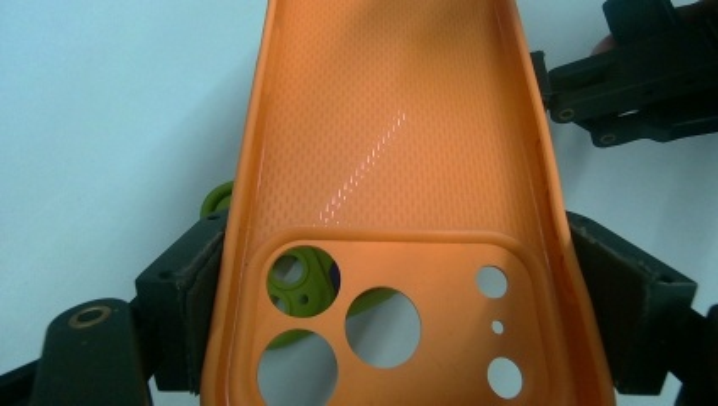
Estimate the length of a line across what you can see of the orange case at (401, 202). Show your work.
Actual size ≈ 6.9 cm
Endpoints: (232, 202), (561, 202)
Size in the image = 561 - 232 = 329 px
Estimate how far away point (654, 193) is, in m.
0.206
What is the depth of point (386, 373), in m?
0.068
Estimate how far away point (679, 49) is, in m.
0.113
